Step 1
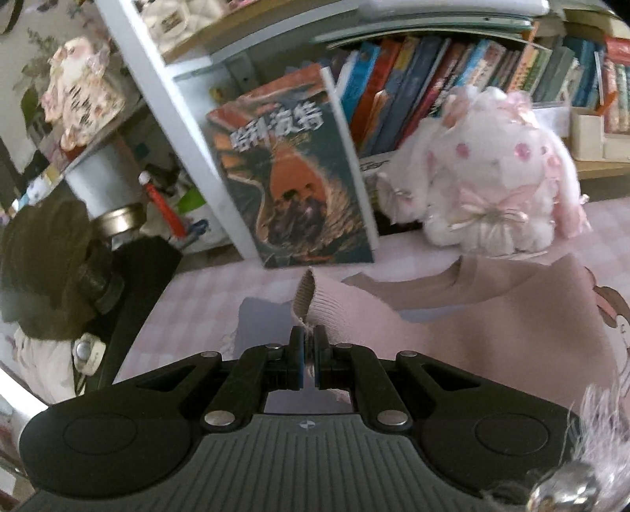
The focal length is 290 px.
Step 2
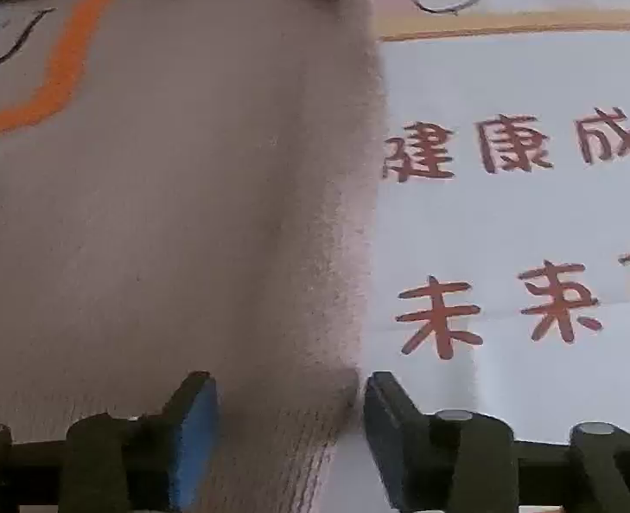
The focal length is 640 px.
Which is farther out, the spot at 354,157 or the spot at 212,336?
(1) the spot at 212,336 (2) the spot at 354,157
2
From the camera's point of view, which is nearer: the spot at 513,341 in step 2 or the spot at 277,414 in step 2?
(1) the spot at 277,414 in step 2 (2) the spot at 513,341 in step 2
1
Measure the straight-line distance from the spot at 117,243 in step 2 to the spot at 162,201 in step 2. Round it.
2 centimeters.
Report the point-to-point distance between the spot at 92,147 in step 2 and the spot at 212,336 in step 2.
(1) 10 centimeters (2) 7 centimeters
1
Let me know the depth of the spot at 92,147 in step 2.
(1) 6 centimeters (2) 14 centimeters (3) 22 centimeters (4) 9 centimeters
3
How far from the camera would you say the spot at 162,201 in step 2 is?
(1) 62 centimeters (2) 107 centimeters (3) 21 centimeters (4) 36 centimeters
3
